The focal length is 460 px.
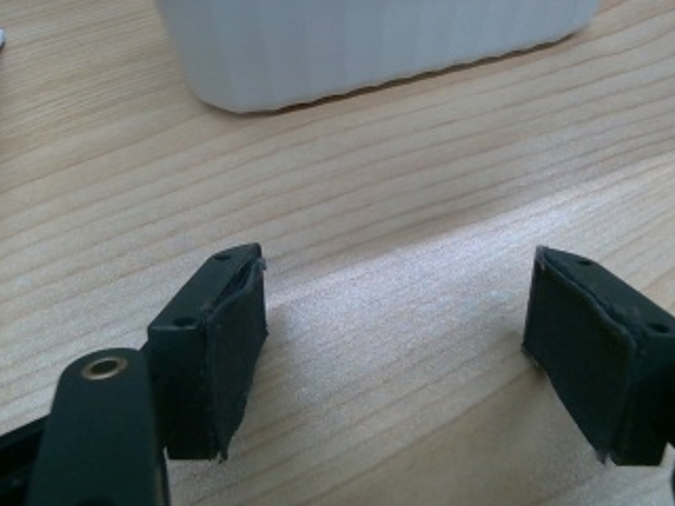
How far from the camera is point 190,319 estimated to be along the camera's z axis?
69 millimetres

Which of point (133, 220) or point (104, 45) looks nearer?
point (133, 220)

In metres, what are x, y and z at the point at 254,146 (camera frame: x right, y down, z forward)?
(-0.025, -0.032, 0.137)

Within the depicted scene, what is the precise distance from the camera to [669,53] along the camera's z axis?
0.507 feet

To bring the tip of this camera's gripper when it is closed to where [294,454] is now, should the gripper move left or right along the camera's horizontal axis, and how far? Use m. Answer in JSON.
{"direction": "left", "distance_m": 0.022}

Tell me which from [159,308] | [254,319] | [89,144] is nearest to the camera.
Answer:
[254,319]

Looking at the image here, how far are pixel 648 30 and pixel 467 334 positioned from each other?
140 millimetres

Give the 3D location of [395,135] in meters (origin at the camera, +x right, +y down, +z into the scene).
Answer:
(0.018, -0.035, 0.138)

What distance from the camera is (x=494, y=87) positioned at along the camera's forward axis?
0.148 meters

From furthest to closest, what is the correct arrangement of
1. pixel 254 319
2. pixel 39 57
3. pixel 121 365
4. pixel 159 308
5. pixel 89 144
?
pixel 39 57, pixel 89 144, pixel 159 308, pixel 254 319, pixel 121 365

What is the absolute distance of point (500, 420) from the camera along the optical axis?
0.319 ft

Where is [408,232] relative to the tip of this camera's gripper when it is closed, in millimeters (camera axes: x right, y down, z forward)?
(5, -13, 8)

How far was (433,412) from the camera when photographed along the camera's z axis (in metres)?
0.098

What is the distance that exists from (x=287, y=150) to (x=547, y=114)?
82mm

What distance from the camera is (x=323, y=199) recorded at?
4.99 inches

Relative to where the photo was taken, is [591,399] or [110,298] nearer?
[591,399]

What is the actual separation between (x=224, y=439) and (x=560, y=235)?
0.097 meters

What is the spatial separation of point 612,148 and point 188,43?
12.5 centimetres

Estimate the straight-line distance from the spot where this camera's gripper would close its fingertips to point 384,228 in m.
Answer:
0.016

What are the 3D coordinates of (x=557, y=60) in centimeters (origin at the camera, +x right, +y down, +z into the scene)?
(7.6, -6.6, 15.4)

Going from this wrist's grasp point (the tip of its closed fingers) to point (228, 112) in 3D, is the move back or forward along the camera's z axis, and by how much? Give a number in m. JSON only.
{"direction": "forward", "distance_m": 0.031}

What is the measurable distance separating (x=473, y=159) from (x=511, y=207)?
19mm

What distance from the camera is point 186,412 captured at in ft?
0.227

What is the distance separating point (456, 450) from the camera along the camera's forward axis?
3.72 inches

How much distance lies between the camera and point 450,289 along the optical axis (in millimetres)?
113

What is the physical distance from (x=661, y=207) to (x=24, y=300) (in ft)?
0.552

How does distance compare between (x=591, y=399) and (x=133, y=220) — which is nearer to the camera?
(x=591, y=399)
